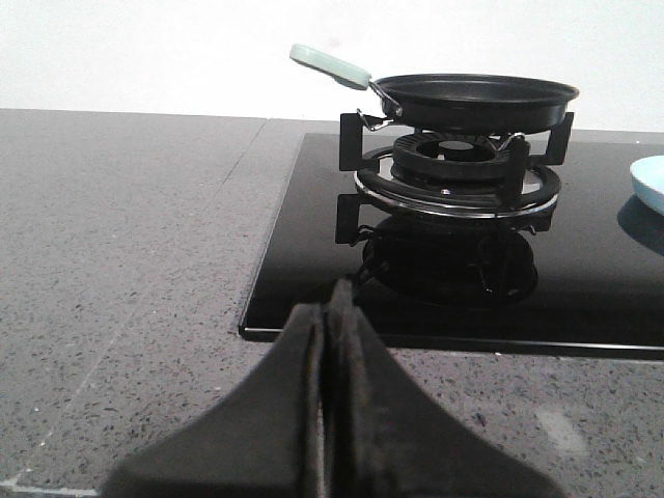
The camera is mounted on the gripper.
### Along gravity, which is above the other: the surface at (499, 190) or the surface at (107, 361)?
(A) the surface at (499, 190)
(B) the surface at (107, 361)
(A) the surface at (499, 190)

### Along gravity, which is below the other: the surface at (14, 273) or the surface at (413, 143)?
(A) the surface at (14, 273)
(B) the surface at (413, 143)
(A) the surface at (14, 273)

